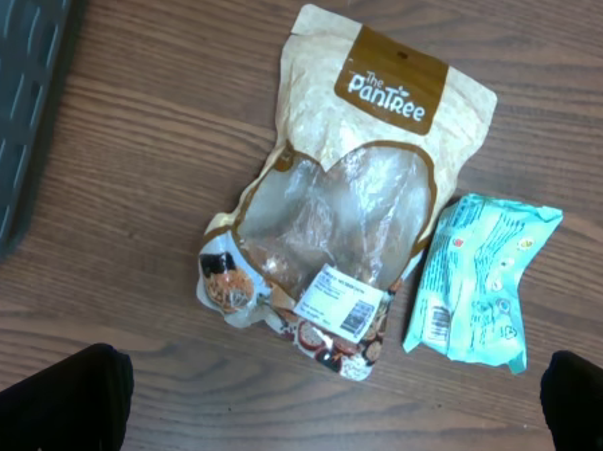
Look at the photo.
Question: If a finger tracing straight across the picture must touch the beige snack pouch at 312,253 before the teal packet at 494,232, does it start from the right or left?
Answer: left

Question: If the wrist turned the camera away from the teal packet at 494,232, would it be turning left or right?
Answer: left

